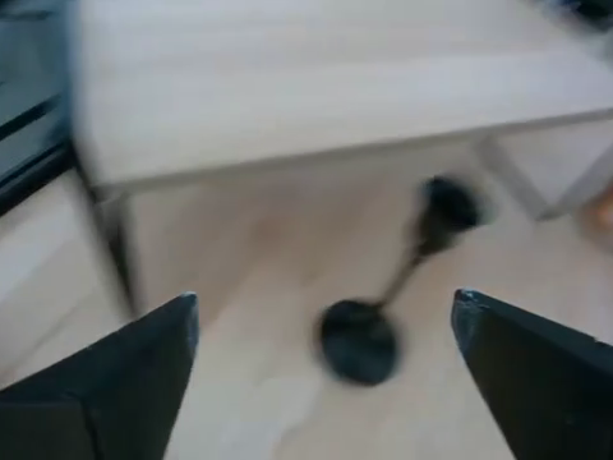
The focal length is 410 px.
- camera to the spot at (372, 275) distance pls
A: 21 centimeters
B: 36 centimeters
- B
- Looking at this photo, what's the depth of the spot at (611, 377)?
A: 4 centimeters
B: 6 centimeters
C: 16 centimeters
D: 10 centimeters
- B
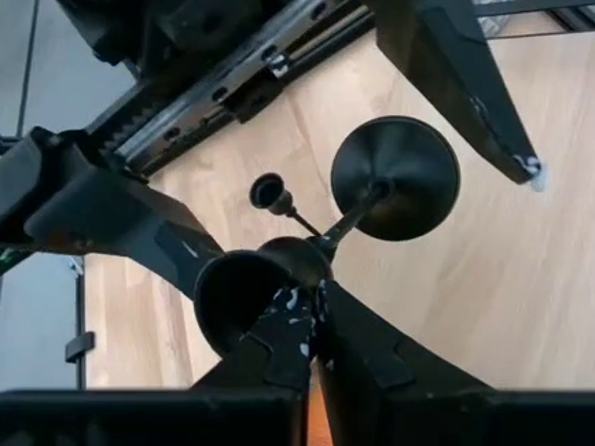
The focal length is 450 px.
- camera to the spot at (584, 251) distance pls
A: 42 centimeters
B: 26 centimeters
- B
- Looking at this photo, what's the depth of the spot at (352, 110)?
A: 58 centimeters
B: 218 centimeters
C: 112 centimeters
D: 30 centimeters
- A
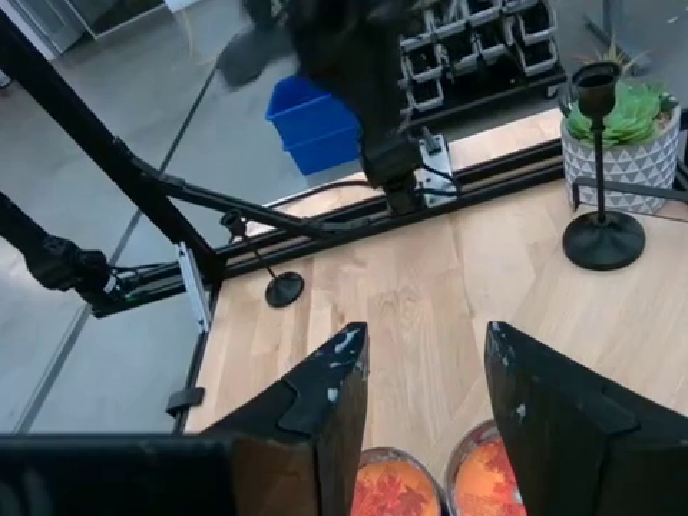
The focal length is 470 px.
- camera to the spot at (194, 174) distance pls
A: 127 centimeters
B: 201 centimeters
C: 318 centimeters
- C
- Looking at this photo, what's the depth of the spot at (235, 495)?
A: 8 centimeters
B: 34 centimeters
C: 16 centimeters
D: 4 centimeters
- D
